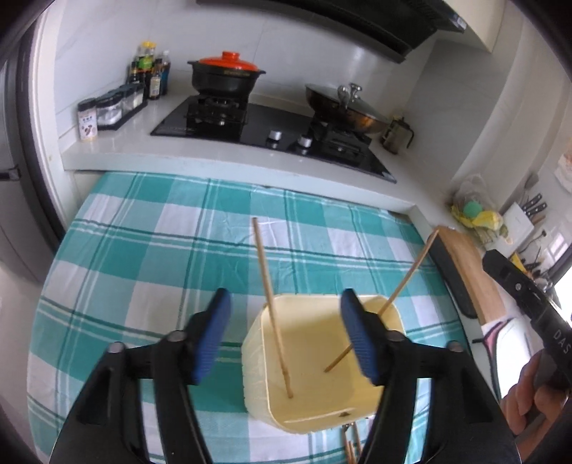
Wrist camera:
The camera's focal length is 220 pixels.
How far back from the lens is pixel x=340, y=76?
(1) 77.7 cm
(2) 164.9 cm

1

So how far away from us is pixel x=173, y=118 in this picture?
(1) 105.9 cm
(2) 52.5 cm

2

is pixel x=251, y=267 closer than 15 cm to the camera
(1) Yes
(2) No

2

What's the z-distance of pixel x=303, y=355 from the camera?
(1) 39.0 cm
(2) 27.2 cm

2

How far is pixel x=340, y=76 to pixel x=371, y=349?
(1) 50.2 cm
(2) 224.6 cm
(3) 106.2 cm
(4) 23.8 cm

3

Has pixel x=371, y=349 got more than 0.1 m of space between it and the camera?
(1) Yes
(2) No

2

